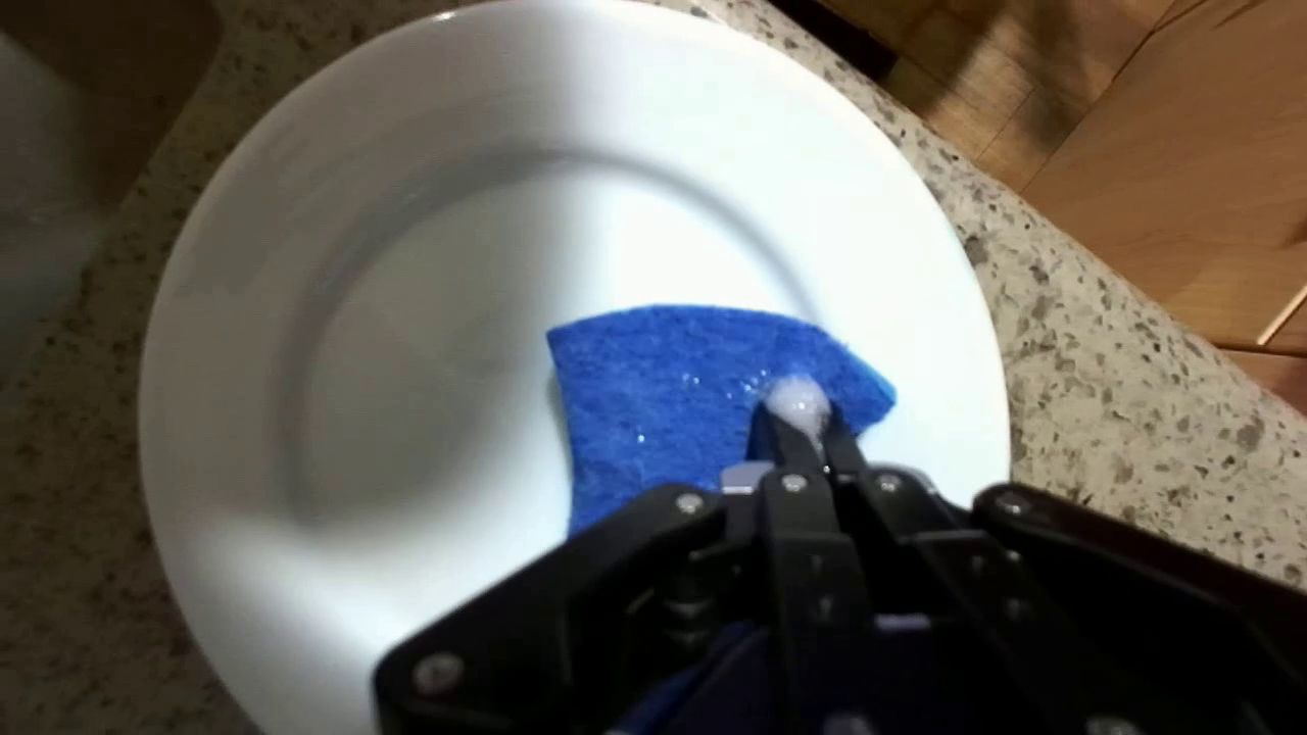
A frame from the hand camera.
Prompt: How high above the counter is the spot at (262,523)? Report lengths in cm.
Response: 1.5cm

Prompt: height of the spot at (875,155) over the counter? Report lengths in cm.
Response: 2.0cm

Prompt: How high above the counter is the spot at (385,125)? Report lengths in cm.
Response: 2.0cm

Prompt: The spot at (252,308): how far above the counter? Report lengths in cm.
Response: 1.8cm

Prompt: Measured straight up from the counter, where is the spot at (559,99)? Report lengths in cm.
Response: 1.8cm

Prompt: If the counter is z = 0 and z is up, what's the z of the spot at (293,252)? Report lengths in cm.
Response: 1.8cm

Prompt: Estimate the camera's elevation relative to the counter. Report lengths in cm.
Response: 20.4cm

